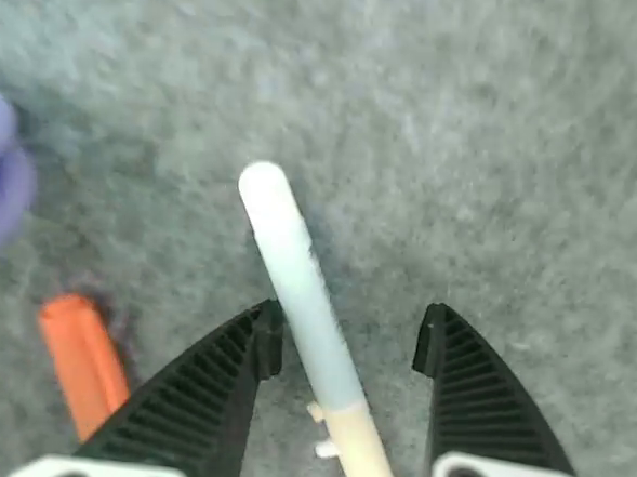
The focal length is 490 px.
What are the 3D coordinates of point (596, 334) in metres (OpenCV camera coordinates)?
(0.074, 0.026, 0.130)

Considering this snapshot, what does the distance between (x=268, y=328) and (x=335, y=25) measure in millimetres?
69

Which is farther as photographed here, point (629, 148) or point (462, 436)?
point (629, 148)

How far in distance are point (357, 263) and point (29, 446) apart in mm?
100

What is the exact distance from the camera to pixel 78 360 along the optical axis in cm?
11.4

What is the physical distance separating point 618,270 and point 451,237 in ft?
0.15

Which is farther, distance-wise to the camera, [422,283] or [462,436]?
[422,283]

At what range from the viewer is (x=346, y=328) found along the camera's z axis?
0.414ft

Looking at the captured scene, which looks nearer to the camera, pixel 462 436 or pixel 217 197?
pixel 462 436

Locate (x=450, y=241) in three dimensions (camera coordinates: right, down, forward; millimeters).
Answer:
(33, 1, 122)

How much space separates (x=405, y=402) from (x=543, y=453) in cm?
5.5

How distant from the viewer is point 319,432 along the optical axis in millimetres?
134

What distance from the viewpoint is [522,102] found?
11.4cm

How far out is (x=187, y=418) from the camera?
8.7cm

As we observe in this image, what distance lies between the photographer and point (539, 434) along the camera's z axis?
85mm

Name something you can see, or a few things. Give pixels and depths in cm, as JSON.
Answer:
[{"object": "pale blue pen", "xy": [291, 270], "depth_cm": 11.3}]

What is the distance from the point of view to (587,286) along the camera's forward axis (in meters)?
0.13

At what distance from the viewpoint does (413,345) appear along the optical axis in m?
0.13
